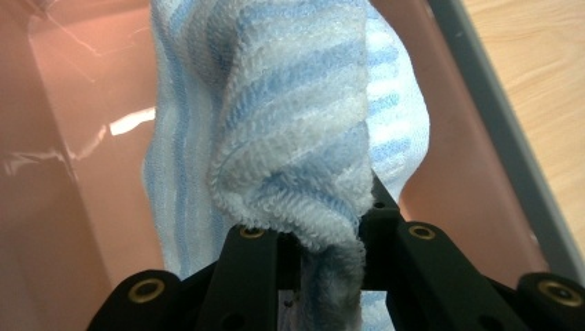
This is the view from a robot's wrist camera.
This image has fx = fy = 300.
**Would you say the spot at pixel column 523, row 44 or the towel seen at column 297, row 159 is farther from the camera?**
The spot at pixel column 523, row 44.

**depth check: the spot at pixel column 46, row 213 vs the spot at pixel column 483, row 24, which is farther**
The spot at pixel column 483, row 24.

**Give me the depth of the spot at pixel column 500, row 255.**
Roughly 135 mm.

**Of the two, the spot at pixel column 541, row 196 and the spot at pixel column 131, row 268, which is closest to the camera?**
The spot at pixel column 541, row 196.

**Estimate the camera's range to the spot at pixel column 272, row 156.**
Roughly 75 mm.

